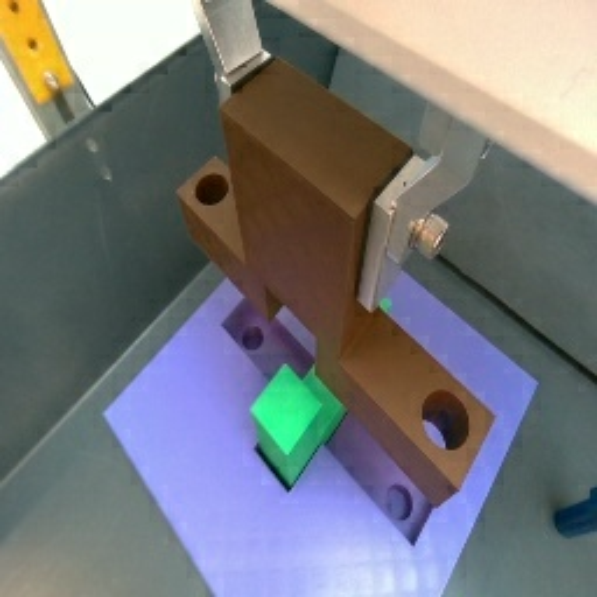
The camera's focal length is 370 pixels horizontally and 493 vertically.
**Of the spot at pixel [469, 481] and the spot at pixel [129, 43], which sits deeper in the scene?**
The spot at pixel [129, 43]

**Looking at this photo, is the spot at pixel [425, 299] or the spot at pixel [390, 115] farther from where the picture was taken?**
The spot at pixel [390, 115]

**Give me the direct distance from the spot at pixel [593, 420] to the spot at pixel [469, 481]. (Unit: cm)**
15.5 cm

